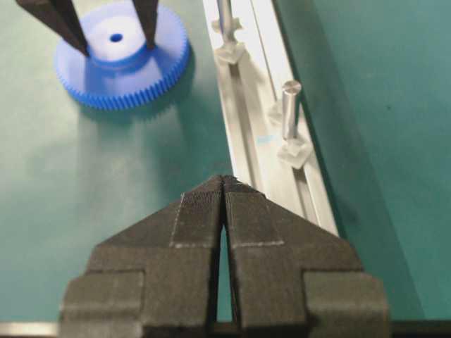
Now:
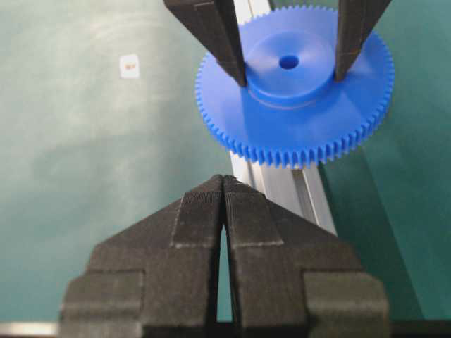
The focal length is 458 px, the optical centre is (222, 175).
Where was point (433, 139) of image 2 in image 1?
[436, 135]
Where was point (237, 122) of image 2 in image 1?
moved
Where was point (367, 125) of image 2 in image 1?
moved
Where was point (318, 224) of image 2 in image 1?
[319, 224]
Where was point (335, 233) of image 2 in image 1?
[335, 233]
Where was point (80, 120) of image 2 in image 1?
[74, 117]
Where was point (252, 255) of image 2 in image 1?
on the gripper
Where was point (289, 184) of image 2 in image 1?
[290, 184]
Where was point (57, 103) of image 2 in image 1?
[50, 98]
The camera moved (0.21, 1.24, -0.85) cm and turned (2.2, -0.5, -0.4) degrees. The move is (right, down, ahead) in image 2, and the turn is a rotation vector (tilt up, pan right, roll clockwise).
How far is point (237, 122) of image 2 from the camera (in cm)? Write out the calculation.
Match in image 1: it moved, so can't triangulate
Estimated depth ≈ 21.2 cm
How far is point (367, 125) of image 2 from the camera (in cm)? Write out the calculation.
Match in image 1: it moved, so can't triangulate
Estimated depth ≈ 19.4 cm
